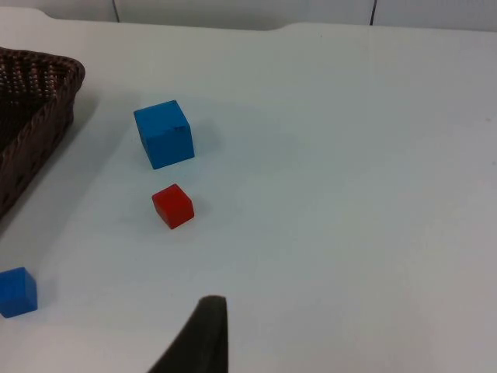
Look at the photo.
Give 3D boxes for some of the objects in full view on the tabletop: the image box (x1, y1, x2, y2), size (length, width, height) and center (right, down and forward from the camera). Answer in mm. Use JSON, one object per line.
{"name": "red cube", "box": [152, 183, 194, 229], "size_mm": [33, 30, 27], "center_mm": [-75, 23, 475]}
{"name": "blue cube", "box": [134, 100, 194, 169], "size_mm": [52, 46, 52], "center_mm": [-94, -54, 529]}

